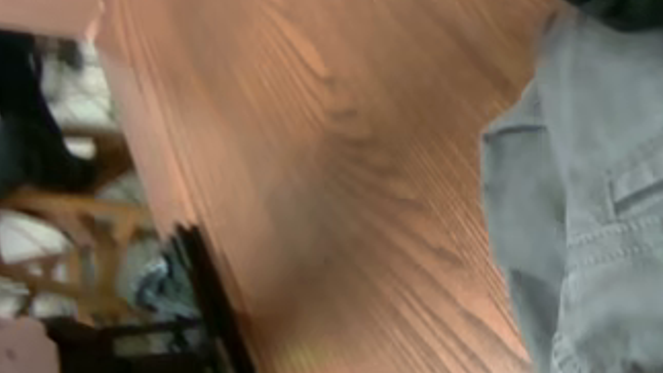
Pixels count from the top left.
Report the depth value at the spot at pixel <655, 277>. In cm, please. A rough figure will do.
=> 23 centimetres
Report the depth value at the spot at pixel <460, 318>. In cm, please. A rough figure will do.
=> 36 centimetres
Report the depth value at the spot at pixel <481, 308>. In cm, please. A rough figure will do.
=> 35 centimetres
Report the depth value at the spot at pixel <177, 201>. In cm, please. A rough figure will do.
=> 65 centimetres
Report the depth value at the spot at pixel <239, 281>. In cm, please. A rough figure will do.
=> 54 centimetres
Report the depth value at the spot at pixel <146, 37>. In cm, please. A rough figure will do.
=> 75 centimetres
